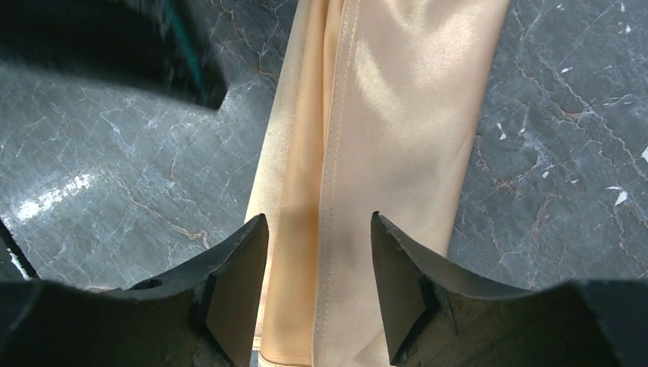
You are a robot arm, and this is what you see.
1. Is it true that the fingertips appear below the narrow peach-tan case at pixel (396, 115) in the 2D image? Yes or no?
yes
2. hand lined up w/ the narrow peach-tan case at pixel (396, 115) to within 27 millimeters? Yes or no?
no
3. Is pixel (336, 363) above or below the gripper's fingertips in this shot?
below
